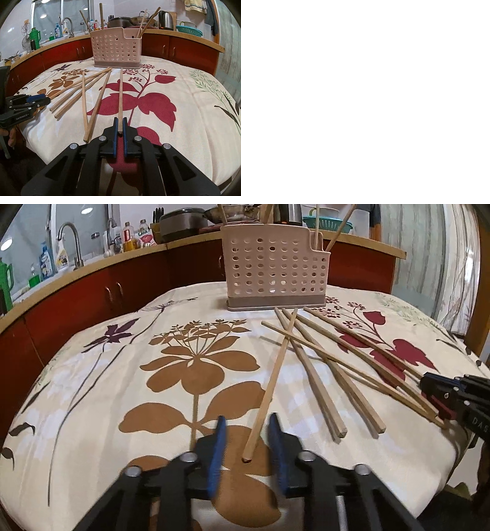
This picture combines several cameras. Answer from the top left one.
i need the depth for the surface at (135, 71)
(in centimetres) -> The estimated depth of the surface at (135, 71) from the camera is 29.0 cm.
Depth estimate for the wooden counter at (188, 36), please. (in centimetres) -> Measured from the camera, the wooden counter at (188, 36) is 38.0 cm away.
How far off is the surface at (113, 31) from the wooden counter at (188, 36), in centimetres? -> The 3D distance between the wooden counter at (188, 36) and the surface at (113, 31) comes to 51.6 cm.
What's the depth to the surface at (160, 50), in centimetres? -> From the lens, the surface at (160, 50) is about 60.4 cm away.
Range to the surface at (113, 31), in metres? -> From the viewpoint of this photo, the surface at (113, 31) is 0.244 m away.
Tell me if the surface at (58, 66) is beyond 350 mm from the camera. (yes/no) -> yes
